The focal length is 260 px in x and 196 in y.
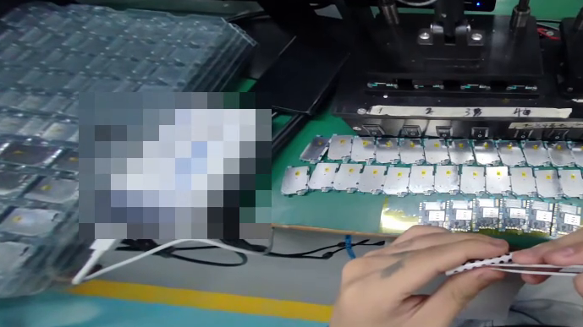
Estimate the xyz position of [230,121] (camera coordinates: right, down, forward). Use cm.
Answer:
(-5.0, -5.3, 33.1)

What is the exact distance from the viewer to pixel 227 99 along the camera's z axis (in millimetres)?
331

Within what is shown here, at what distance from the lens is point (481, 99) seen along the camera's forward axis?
0.177m

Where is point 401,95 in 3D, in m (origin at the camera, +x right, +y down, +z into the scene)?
(0.075, -0.075, 0.214)

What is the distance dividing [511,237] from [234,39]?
38.1cm

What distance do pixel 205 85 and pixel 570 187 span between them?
375mm

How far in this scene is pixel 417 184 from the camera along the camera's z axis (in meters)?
0.222

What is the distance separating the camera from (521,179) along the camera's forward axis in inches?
6.80

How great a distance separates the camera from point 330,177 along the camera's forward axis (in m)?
0.269

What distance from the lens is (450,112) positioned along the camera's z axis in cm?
18.6

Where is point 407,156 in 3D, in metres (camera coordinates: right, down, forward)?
(0.091, -0.008, 0.240)

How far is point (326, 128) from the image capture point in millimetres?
298

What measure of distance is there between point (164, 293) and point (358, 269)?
50.69 inches

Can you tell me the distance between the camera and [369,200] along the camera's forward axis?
24.3 cm

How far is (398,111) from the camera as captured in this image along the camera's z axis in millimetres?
210

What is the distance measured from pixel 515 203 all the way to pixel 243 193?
264mm
